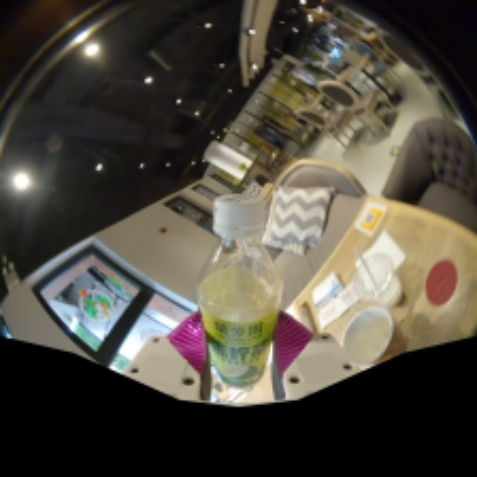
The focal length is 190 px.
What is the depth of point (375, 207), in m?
0.449
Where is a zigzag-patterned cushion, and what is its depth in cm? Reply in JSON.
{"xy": [299, 214], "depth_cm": 115.7}
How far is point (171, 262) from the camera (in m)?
2.375
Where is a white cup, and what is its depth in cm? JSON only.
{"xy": [367, 331], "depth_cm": 20.9}
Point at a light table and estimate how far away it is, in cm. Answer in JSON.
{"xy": [341, 267], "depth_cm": 48.7}
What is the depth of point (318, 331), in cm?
42.6
